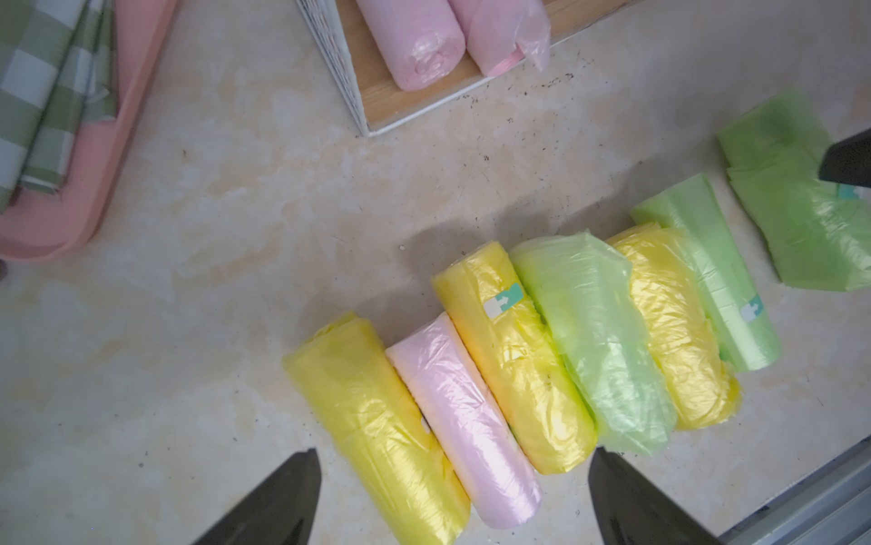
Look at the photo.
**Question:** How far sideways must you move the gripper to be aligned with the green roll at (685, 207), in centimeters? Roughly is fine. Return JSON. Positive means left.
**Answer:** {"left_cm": -16}

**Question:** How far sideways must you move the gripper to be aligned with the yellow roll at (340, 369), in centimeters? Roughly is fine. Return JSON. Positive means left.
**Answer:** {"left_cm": 6}

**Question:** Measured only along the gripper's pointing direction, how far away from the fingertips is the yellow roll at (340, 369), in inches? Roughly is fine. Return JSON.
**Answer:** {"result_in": 3}

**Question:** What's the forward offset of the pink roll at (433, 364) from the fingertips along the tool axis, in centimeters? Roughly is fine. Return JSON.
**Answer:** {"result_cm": 8}

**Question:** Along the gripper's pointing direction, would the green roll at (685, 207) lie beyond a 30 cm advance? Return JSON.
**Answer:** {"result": false}

